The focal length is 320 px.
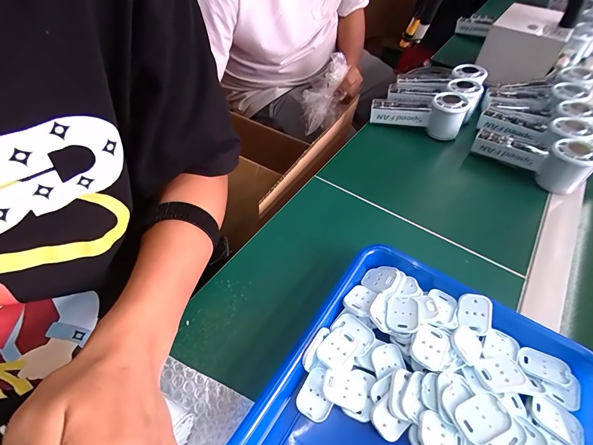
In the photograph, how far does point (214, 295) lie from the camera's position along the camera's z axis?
0.354 m

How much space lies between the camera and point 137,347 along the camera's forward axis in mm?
215

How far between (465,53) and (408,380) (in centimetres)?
88.0

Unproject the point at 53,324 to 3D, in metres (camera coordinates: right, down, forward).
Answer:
(-0.217, 0.091, 0.282)

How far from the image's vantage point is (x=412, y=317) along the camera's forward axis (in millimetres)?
310

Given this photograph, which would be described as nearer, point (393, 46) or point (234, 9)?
point (234, 9)

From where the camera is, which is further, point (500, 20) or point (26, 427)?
point (500, 20)

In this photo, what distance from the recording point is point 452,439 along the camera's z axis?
256 mm

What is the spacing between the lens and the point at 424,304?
12.55 inches

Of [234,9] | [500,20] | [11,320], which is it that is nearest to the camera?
[11,320]

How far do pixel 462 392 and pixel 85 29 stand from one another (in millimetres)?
371

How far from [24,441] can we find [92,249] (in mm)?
137

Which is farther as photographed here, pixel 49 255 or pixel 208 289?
pixel 208 289

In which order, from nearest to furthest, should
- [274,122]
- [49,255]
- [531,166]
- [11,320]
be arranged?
[49,255]
[11,320]
[531,166]
[274,122]

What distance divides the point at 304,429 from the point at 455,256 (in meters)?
0.275

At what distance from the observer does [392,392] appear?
0.908 feet

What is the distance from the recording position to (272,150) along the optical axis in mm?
805

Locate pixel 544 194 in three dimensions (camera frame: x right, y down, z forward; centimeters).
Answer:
(36.2, -4.1, 46.1)

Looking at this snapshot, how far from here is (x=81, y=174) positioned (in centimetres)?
21.8

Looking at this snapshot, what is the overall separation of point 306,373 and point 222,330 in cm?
9.7

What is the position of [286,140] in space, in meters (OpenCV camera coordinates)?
(-0.024, -0.206, 0.791)

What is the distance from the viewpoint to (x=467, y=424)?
0.833 feet

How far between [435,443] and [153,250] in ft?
0.906
